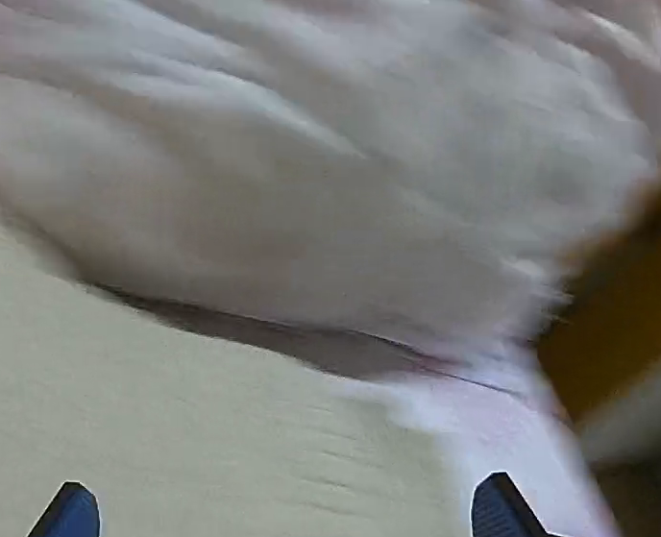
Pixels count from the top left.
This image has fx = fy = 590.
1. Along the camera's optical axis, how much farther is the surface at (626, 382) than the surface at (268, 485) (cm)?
130.2
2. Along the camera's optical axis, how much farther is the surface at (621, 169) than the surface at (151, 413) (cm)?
10.8
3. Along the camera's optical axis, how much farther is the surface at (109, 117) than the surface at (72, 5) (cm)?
2.7
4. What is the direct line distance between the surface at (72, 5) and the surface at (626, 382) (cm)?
175.3
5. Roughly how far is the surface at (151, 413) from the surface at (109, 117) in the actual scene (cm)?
13.2
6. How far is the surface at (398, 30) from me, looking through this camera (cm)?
22.6
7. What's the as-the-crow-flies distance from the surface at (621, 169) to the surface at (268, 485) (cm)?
29.8
